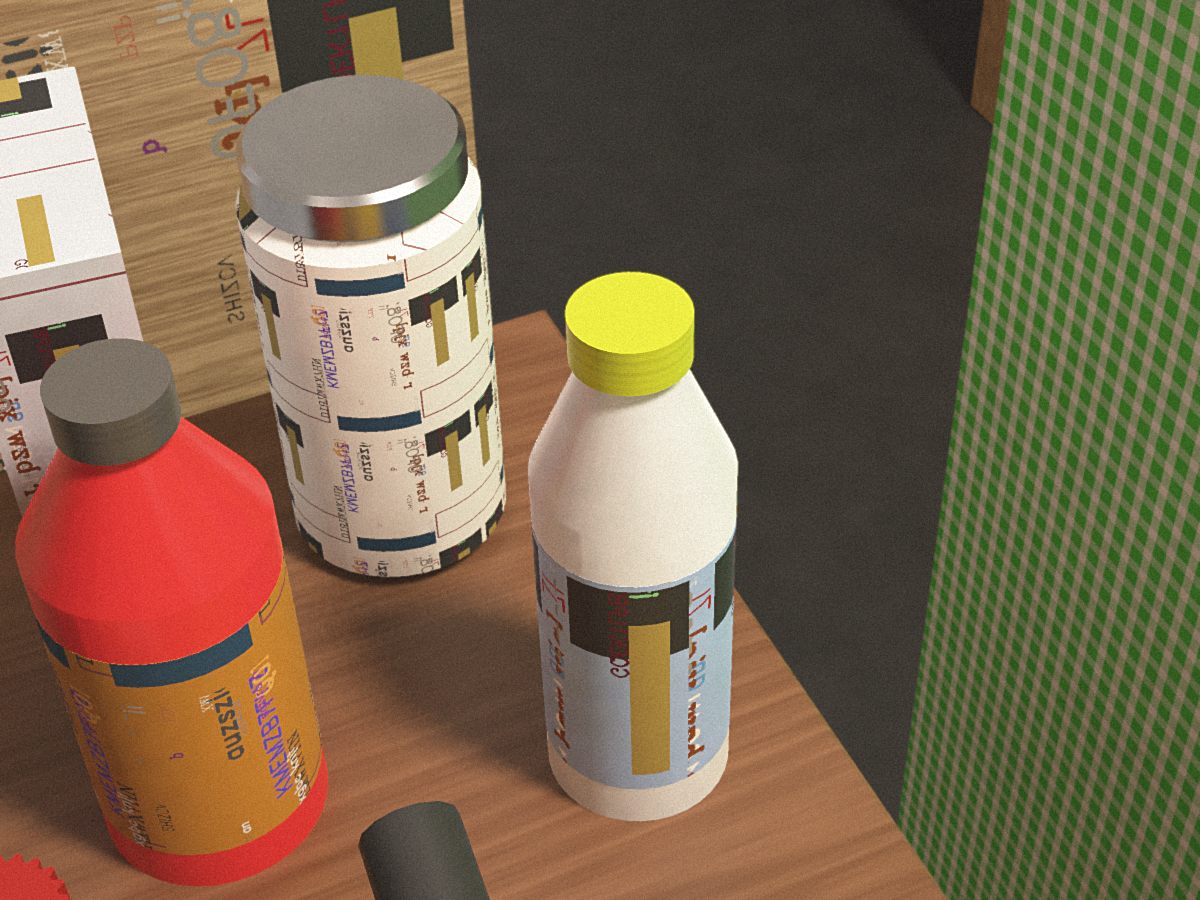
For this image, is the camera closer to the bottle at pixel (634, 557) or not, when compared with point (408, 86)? Yes
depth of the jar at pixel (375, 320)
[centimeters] 52.8 cm
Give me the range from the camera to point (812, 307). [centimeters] 180.7 cm
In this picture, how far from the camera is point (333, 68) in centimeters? 71.4 cm
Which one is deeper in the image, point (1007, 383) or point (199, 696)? Point (1007, 383)
